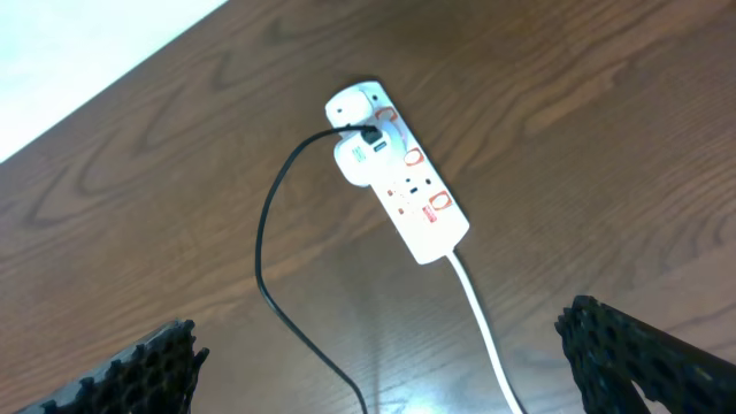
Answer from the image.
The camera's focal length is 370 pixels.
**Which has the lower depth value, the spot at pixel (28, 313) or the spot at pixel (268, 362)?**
the spot at pixel (268, 362)

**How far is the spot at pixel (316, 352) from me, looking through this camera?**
416 mm

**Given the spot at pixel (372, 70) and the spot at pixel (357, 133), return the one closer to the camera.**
the spot at pixel (357, 133)

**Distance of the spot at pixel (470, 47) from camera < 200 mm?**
no

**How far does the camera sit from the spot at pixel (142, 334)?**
464 mm

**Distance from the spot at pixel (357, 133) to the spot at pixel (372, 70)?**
111 mm

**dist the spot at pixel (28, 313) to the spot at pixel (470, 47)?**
668 mm

